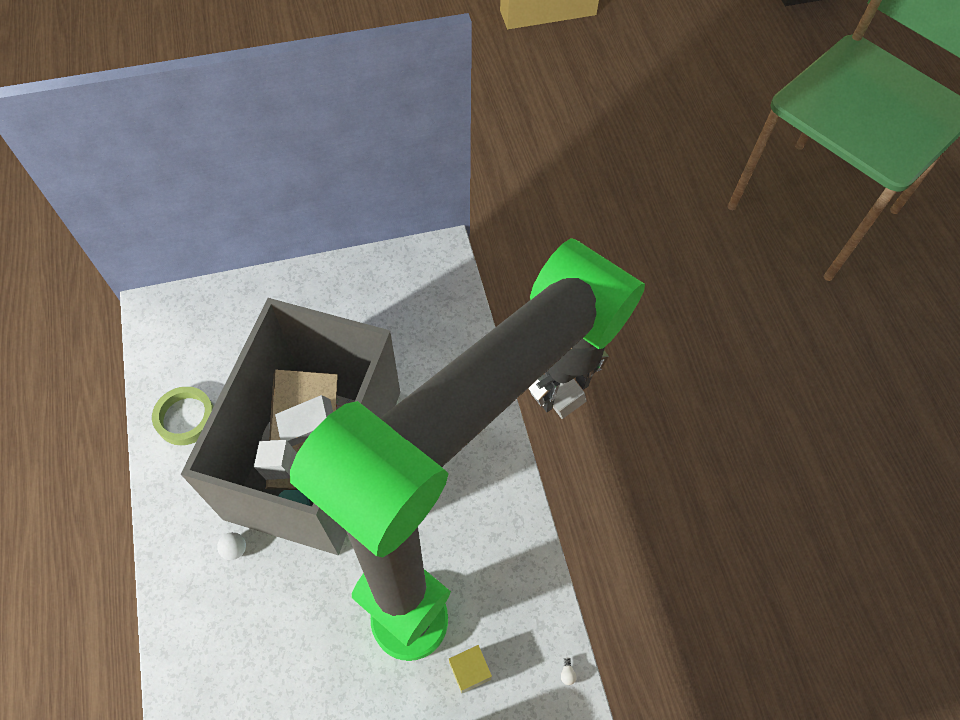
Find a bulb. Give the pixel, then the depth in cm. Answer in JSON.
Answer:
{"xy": [568, 672], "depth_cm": 118.3}

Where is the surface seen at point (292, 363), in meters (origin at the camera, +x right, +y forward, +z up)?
(-0.326, 1.400, -0.006)

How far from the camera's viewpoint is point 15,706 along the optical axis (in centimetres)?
191.5

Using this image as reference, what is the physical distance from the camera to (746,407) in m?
2.311

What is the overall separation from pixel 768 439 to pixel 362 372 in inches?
54.03

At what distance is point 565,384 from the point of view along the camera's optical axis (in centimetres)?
114.2

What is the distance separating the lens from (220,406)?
115.6 cm

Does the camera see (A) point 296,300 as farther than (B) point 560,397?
Yes

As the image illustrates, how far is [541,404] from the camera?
109.7cm

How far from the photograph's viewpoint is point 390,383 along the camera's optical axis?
51.83 inches

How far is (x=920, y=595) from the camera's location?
6.797 ft

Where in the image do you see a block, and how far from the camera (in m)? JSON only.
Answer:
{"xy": [302, 419], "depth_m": 1.178}

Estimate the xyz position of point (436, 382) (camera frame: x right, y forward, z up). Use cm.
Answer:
(-3.9, 72.3, -2.0)

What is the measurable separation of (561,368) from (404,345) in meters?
0.504

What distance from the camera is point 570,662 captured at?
119.9cm

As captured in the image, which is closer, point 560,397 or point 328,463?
point 328,463

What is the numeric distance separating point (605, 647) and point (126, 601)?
121.1cm

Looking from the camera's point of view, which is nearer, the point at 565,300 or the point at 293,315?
the point at 565,300

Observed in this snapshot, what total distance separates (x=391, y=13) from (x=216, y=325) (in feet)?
6.631
